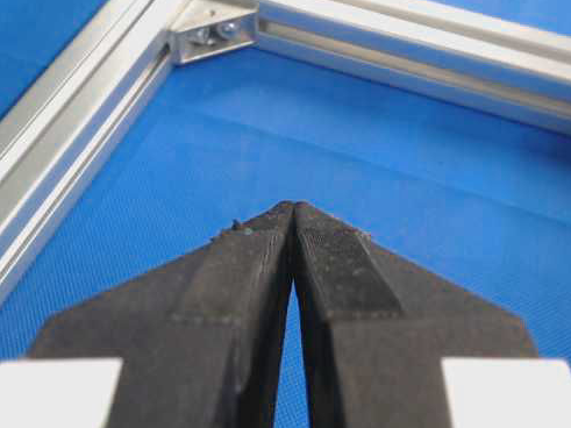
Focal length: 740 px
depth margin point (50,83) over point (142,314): 189mm
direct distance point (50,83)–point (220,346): 220mm
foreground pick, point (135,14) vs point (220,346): point (220,346)
